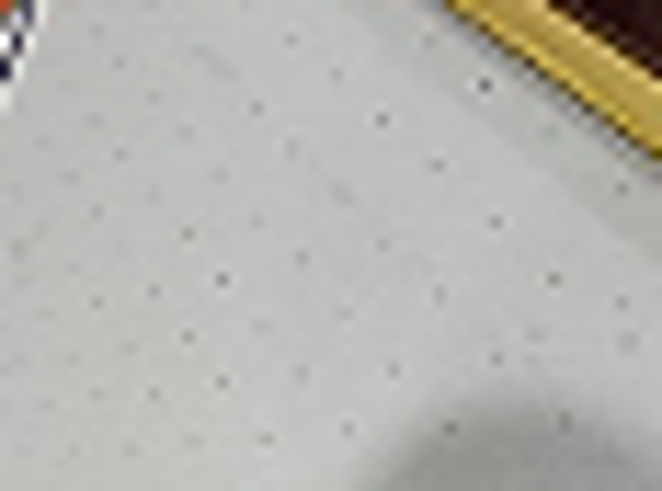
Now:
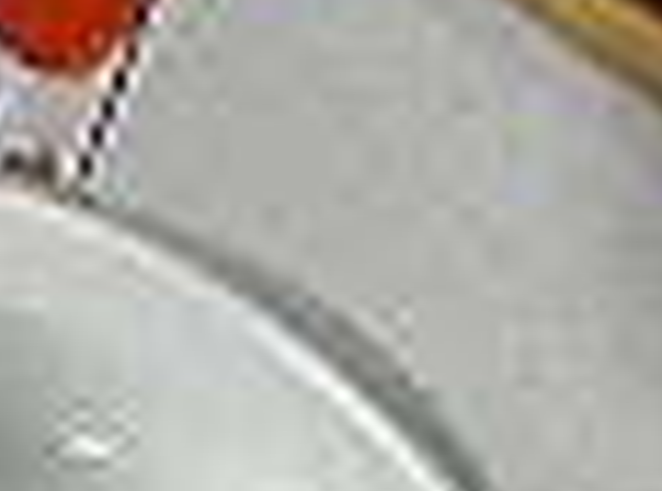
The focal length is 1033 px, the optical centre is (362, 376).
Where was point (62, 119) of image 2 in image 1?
out of view
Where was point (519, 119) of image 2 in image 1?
[390, 90]
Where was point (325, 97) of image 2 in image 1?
[206, 67]
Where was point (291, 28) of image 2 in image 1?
out of view
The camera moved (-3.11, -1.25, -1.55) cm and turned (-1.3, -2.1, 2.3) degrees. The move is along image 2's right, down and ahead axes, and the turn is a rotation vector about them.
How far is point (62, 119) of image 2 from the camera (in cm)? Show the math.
Match in image 1: out of view, so can't triangulate
Depth ≈ 49.2 cm
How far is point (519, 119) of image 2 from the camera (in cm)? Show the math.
Match in image 1: (390, 90)
Lens distortion: small
With the camera's turn undone = (390, 90) rotated by (1.3, 2.1, -2.3) degrees = (416, 62)
Disparity in x = 416 − 519 = -103 px
Pixels from centre = 416 − 362 = 54 px
Depth = (focal length × move right − pixels from centre × move ahead) ÷ disparity = (1033 × (-3.11) − 54 × (-1.55)) ÷ (-103) = (-3212.63 − (-83.7)) ÷ (-103) = -3128.93 ÷ (-103) = 30.4 cm
